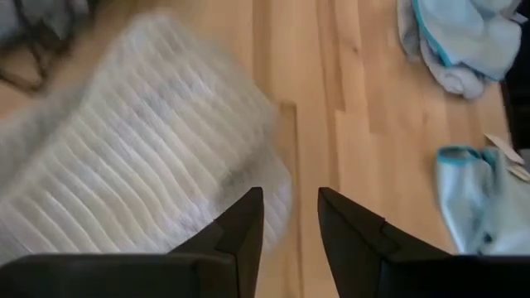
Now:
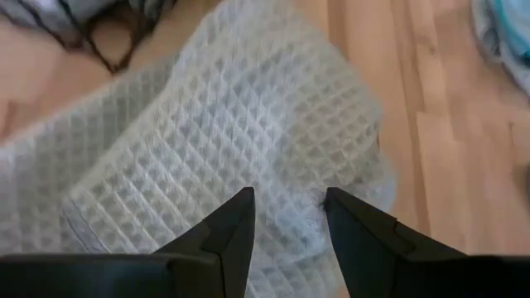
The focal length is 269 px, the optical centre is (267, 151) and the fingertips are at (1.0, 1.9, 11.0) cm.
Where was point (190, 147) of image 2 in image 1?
[102, 162]
